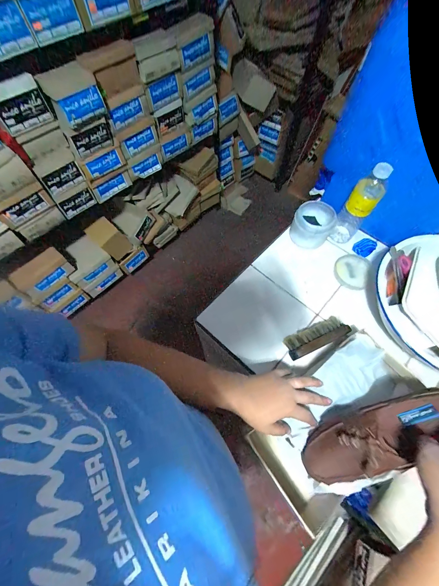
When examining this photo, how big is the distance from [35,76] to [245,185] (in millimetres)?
1473

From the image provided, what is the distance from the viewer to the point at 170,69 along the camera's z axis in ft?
3.02

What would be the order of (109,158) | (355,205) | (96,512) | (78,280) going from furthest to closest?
(78,280) > (109,158) > (355,205) > (96,512)

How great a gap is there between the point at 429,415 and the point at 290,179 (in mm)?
1882

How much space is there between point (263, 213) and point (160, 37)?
142.3 centimetres

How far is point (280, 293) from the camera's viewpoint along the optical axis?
22.08 inches

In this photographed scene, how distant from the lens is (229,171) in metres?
1.69

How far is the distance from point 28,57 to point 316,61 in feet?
4.37

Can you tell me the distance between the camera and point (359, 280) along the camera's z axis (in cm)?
60.1

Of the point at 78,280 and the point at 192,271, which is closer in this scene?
the point at 78,280

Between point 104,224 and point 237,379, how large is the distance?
1.07 metres

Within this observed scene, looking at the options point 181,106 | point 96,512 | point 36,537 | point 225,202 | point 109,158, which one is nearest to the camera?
point 36,537

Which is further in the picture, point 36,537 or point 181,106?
point 181,106

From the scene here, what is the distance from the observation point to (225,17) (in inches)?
41.40

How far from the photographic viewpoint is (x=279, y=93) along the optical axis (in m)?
1.34

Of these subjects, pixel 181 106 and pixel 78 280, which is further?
pixel 78 280

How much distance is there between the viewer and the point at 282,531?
1037 millimetres

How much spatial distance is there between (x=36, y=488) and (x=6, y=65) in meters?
0.88

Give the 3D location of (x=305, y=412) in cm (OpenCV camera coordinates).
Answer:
(13.5, 18.9, 38.9)

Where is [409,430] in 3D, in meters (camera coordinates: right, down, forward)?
(0.275, 0.198, 0.356)

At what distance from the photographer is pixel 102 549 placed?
5.28 inches

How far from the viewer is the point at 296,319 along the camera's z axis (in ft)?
1.88

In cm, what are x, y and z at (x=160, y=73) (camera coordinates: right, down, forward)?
(-21.5, -80.3, 90.3)
